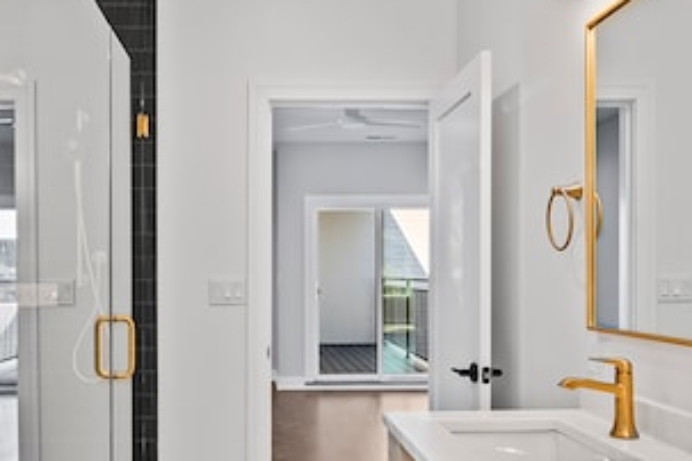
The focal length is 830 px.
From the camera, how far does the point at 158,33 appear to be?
3602mm

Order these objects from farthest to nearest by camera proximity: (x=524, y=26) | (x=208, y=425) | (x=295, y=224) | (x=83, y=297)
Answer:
(x=295, y=224) > (x=208, y=425) > (x=524, y=26) > (x=83, y=297)

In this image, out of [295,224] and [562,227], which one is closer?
[562,227]

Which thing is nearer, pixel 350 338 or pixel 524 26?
pixel 524 26

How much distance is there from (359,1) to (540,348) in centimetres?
179

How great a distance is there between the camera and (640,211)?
2.09 meters

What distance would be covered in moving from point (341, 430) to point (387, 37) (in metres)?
3.42

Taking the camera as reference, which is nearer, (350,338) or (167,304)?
(167,304)

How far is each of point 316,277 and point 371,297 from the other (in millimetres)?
1568

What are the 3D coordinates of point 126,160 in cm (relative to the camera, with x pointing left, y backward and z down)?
(87, -325, -27)

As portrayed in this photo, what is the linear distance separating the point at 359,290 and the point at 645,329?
7.81 meters

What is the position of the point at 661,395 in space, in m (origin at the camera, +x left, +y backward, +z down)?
(-0.72, -1.96, 0.38)

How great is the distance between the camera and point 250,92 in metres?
3.63

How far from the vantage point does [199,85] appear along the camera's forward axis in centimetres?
362

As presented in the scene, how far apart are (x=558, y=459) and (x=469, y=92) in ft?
4.45

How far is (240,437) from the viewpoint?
356 cm

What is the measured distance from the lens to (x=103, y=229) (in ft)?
9.11

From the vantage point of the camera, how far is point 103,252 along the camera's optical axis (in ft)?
9.11

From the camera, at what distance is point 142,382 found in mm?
3517

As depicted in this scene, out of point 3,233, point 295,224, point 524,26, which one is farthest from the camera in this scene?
point 295,224

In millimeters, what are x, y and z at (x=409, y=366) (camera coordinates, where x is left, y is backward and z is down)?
(-671, -8991, 1468)

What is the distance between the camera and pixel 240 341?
11.8ft

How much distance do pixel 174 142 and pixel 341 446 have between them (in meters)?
2.88
